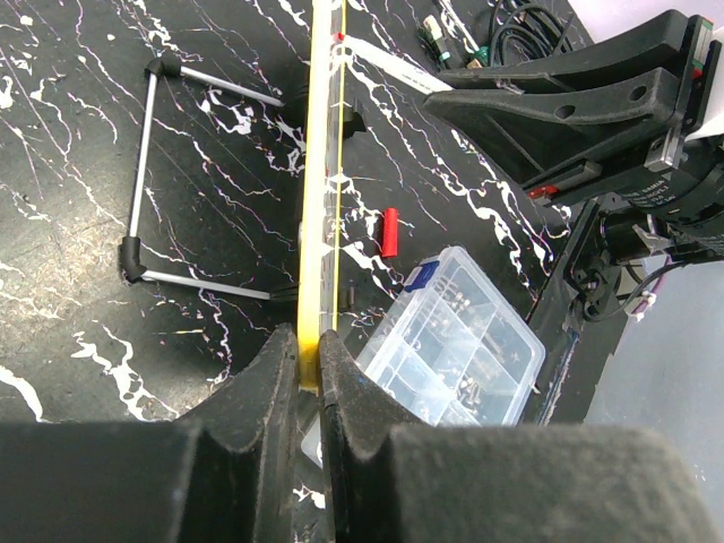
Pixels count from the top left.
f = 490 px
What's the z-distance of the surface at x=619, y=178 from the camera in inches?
10.3 inches
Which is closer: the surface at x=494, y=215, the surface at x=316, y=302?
The surface at x=316, y=302
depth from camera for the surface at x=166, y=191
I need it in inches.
12.3 inches
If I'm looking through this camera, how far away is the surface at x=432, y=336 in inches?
14.8 inches
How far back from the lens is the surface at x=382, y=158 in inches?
16.9 inches
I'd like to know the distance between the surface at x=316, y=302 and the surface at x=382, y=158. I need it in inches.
12.4 inches
